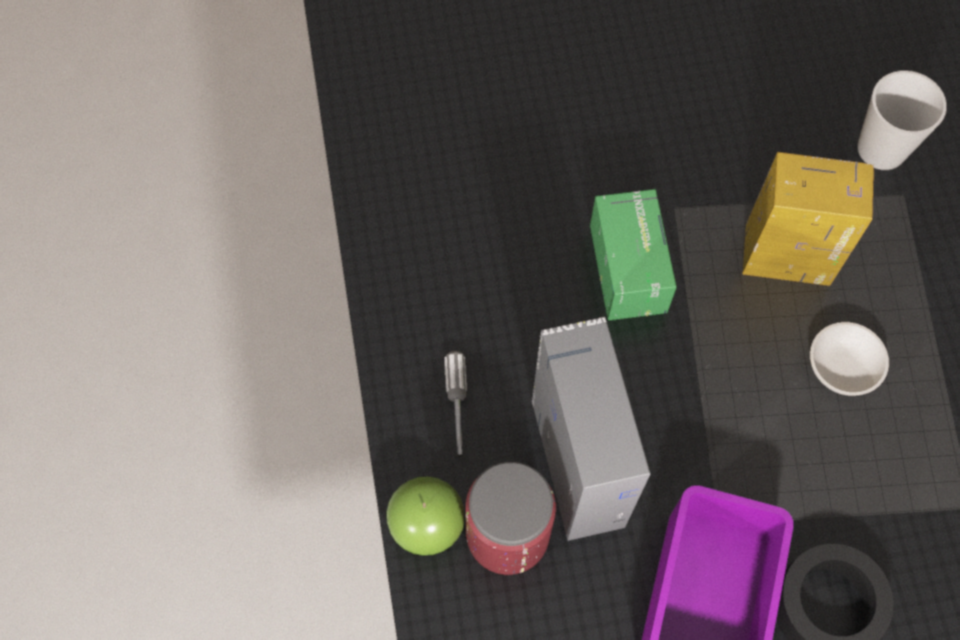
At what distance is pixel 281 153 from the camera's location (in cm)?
259.0

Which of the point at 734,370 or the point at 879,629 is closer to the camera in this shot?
the point at 879,629

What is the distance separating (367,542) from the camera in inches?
89.87

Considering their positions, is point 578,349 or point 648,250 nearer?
point 578,349

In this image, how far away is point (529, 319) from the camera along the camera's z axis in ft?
4.671

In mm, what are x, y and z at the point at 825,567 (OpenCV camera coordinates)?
(358, 256, 1307)

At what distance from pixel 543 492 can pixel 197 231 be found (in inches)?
58.92

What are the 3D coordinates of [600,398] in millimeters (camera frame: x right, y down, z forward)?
(111, 72, 1165)

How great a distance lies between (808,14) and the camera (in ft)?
5.196

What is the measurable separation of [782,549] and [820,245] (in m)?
0.334

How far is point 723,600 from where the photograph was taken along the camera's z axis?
4.268 ft

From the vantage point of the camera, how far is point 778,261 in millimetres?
1402

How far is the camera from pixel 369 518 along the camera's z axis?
2.300m

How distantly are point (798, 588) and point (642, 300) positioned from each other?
344mm

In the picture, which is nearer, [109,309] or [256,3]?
[109,309]

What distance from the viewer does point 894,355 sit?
1.408 metres

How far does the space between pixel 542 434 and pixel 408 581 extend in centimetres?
21.0
